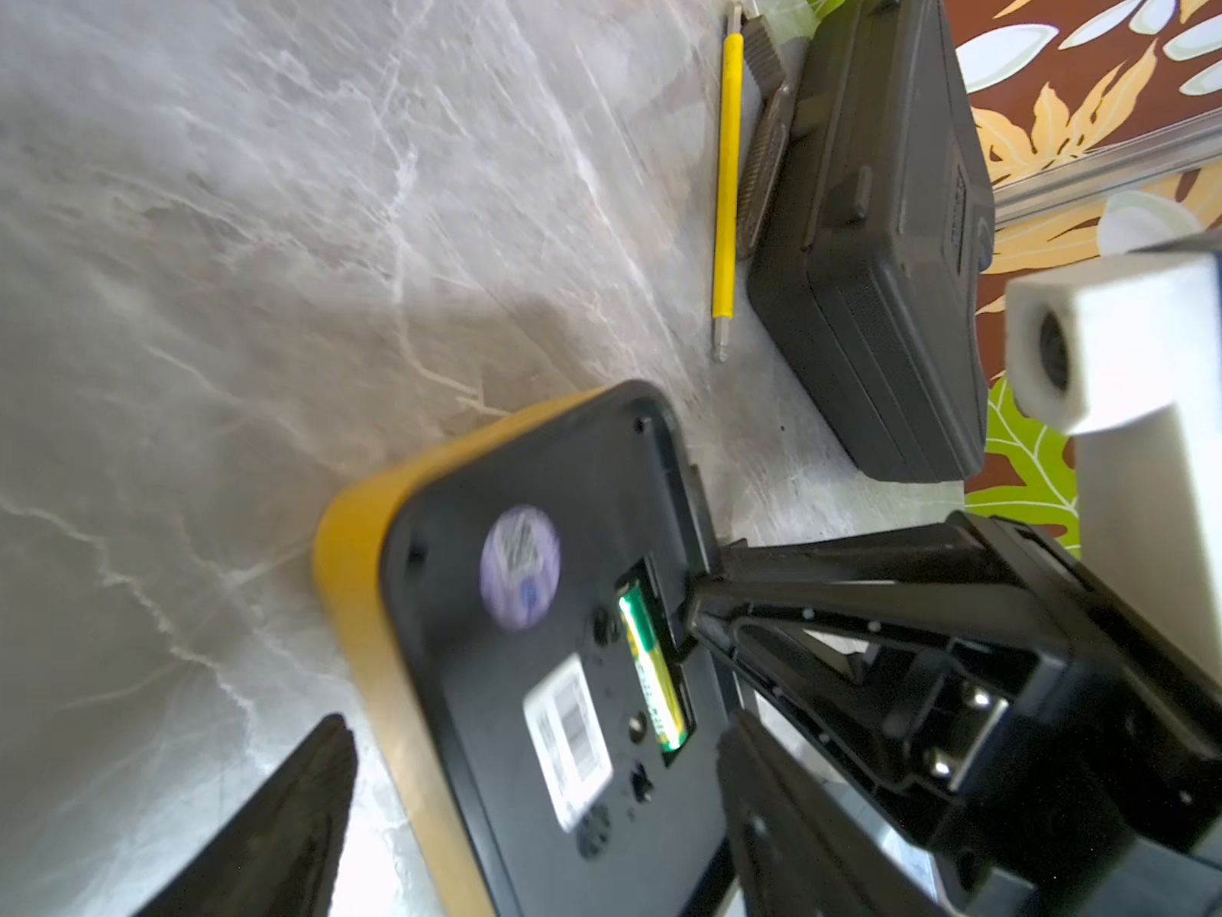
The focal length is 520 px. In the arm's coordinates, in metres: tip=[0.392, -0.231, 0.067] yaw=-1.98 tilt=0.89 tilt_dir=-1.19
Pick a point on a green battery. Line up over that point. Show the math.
Green battery: at (664, 701)
Where the gripper would land: (485, 719)
Offset right in the image ≈ 0.062 m
Offset up in the image ≈ -0.010 m (measured in the arm's xy plane; from this camera angle, the point appears above the landing spot)
Image right, in the arm's axes = (cos(yaw), sin(yaw)) = (cos(-1.98), sin(-1.98)) = (-0.398, -0.917)
Image up, in the arm's axes = (-sin(yaw), cos(yaw)) = (0.917, -0.398)
Move = offset right * image right + offset up * image up = 0.062 * (-0.398, -0.917) + (-0.010) * (0.917, -0.398) = (-0.034, -0.053) m
New position = tip + move = (0.392, -0.231) + (-0.034, -0.053) = (0.358, -0.284) m
Distance to move = sqrt((-0.034)^2 + (-0.053)^2) = 0.063 m
Lined up to begin with (within 0.02 m)? 0.063 >= 0.02, so no
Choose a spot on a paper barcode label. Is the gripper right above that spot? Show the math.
Paper barcode label: at (562, 720)
Where the gripper would land: (485, 719)
Offset right in the image ≈ 0.022 m
Offset up in the image ≈ -0.006 m
Image right, in the arm's axes = (cos(yaw), sin(yaw)) = (cos(-1.98), sin(-1.98)) = (-0.398, -0.917)
Image up, in the arm's axes = (-sin(yaw), cos(yaw)) = (0.917, -0.398)
Move = offset right * image right + offset up * image up = 0.022 * (-0.398, -0.917) + (-0.006) * (0.917, -0.398) = (-0.014, -0.018) m
New position = tip + move = (0.392, -0.231) + (-0.014, -0.018) = (0.378, -0.249) m
Distance to move = sqrt((-0.014)^2 + (-0.018)^2) = 0.023 m
Lined up (within 0.02 m)? 0.023 >= 0.02, so no
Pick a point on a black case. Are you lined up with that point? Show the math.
Black case: at (872, 256)
Where the gripper would land: (485, 719)
Offset right in the image ≈ 0.180 m
Offset up in the image ≈ 0.142 m
Image right, in the arm's axes = (cos(yaw), sin(yaw)) = (cos(-1.98), sin(-1.98)) = (-0.398, -0.917)
Image up, in the arm's axes = (-sin(yaw), cos(yaw)) = (0.917, -0.398)
Move = offset right * image right + offset up * image up = 0.180 * (-0.398, -0.917) + 0.142 * (0.917, -0.398) = (0.059, -0.222) m
New position = tip + move = (0.392, -0.231) + (0.059, -0.222) = (0.451, -0.453) m
Distance to move = sqrt(0.059^2 + (-0.222)^2) = 0.230 m
Lined up (within 0.02 m)? 0.230 >= 0.02, so no
